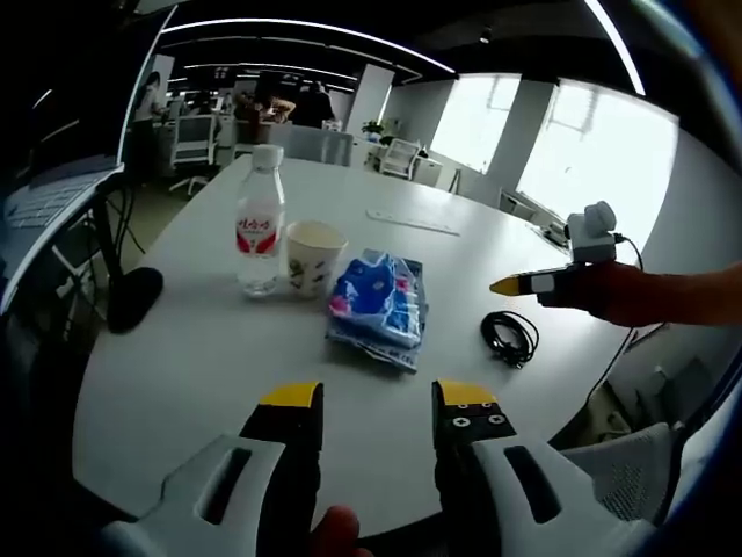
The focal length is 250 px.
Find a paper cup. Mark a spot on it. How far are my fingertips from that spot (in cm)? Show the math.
Where the fingertips would meet: pixel (373, 371), depth ≈ 12.4 cm
Paper cup: pixel (310, 277), depth ≈ 27.9 cm
Forward = object depth - fingertip depth = 27.9 - 12.4 = 15.5 cm
Right of the fingertips ≈ -7.7 cm
Down from the fingertips ≈ -4.9 cm
Distance = sqrt(forward^2 + right^2 + down^2) = sqrt(15.5^2 + (-7.7)^2 + (-4.9)^2) = 18.0 cm
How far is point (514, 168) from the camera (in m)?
2.65
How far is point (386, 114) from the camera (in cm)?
546.9
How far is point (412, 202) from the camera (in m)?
0.83
